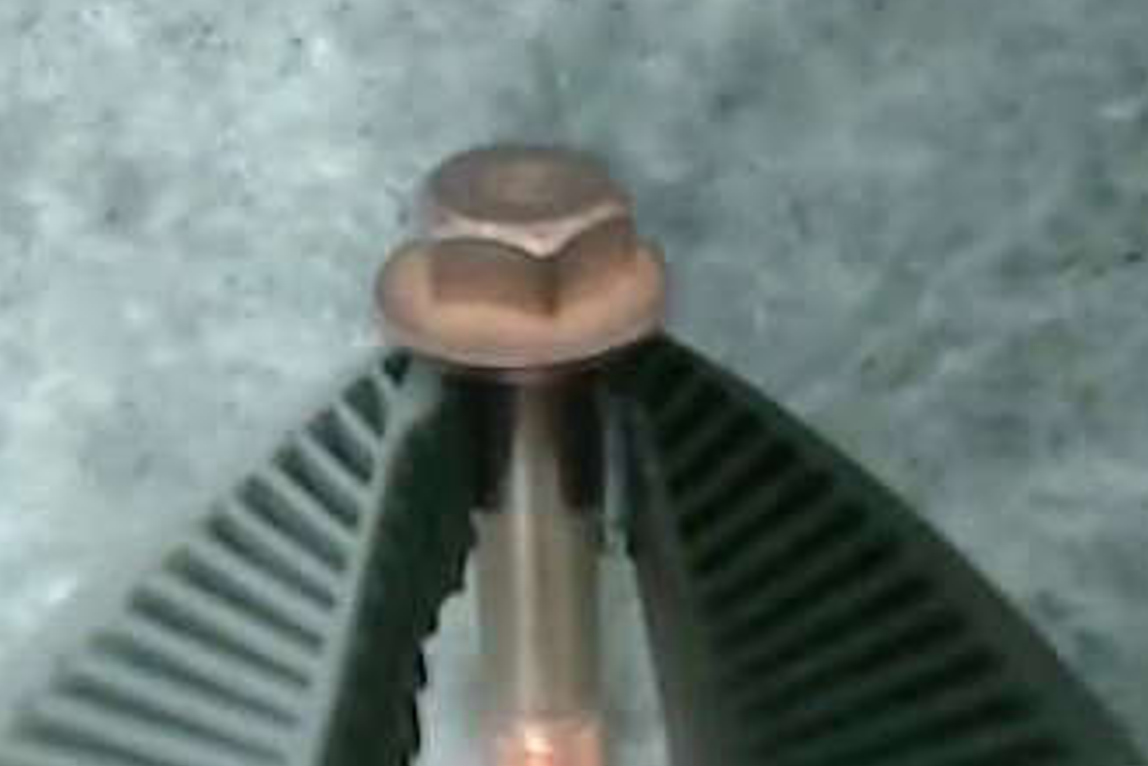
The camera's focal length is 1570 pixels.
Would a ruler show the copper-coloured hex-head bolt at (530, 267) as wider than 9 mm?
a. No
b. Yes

b

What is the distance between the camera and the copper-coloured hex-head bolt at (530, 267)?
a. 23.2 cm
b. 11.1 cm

b

